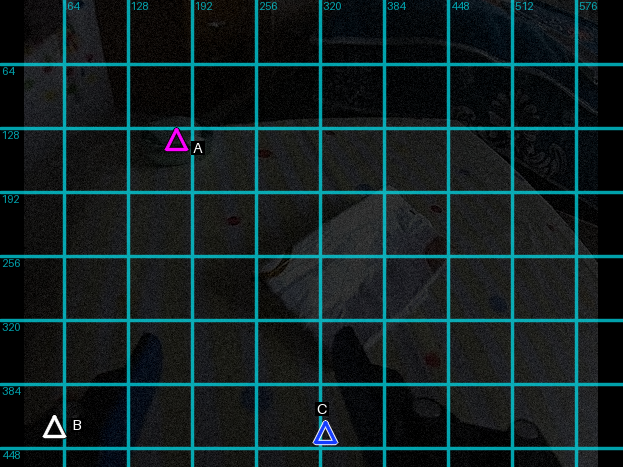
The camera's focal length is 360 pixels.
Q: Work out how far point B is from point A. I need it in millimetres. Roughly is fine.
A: approximately 264 millimeters
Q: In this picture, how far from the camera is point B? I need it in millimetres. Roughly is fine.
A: approximately 54 millimeters
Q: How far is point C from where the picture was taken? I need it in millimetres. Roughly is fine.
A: approximately 143 millimeters
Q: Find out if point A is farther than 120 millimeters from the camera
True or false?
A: true
